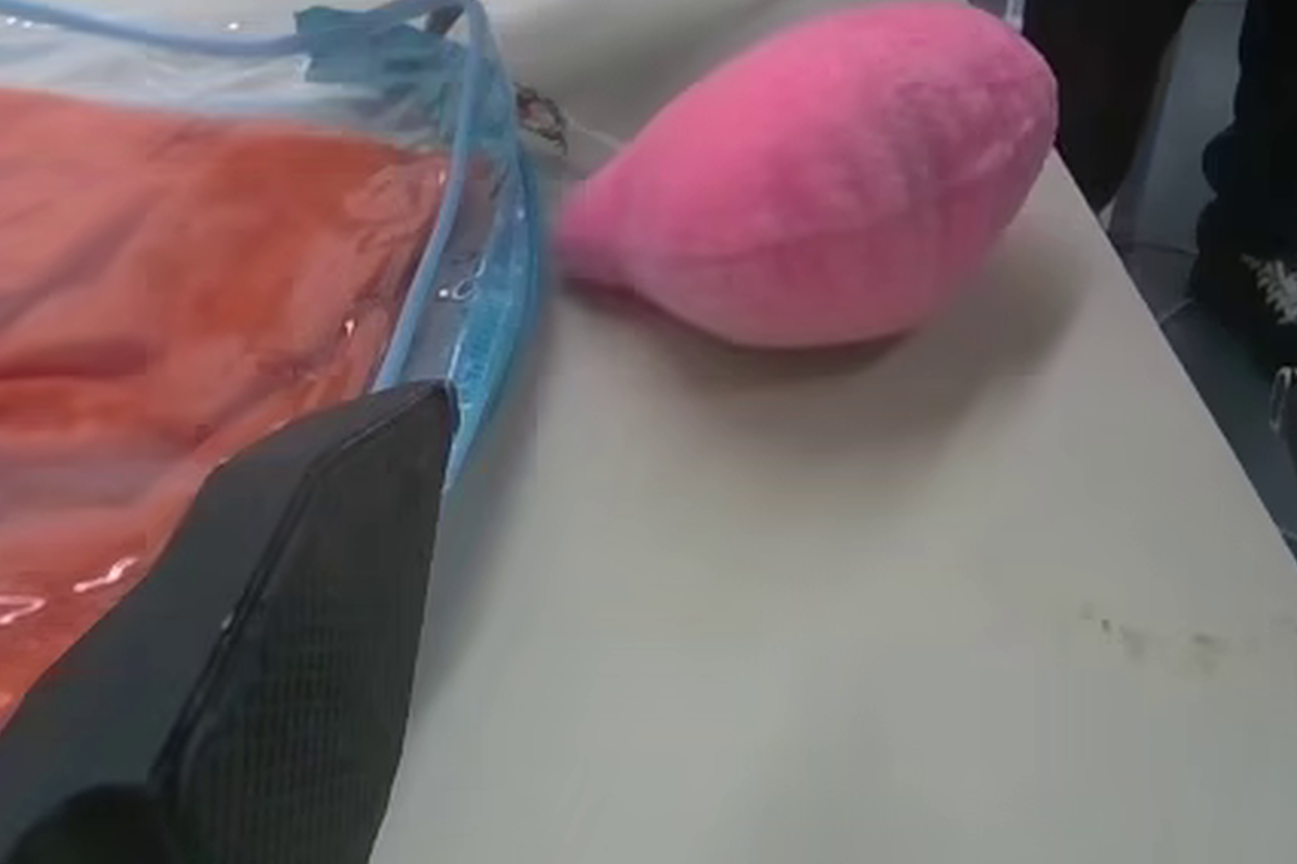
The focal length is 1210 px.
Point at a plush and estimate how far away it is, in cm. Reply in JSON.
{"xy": [825, 187], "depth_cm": 20.4}
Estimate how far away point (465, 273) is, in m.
0.230
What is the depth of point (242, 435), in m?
0.196
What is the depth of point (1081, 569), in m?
0.188
